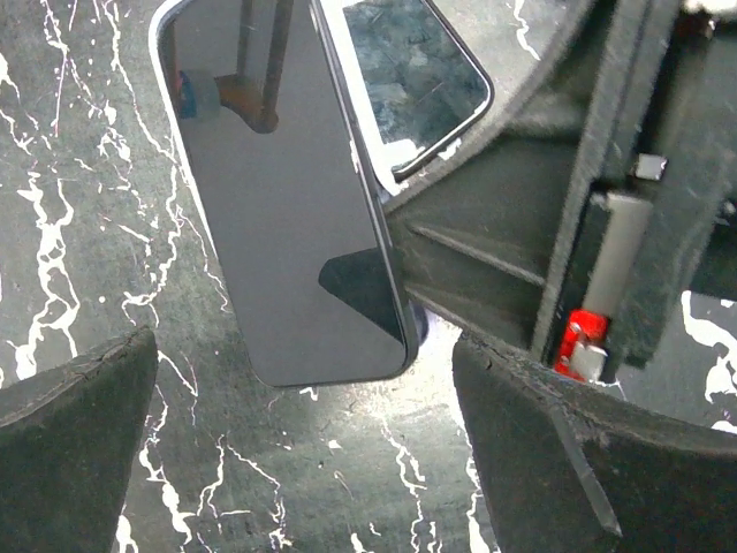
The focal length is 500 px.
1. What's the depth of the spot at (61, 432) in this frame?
About 8.6 centimetres.
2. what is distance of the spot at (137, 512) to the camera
Roughly 26.5 centimetres from the viewpoint.
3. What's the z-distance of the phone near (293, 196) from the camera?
Somewhere near 16.6 centimetres.
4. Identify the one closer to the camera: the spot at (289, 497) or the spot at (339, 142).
The nearer one is the spot at (339, 142).
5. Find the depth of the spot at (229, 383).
Somewhere near 26.6 centimetres.
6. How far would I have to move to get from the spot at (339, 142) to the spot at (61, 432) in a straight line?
11.1 centimetres
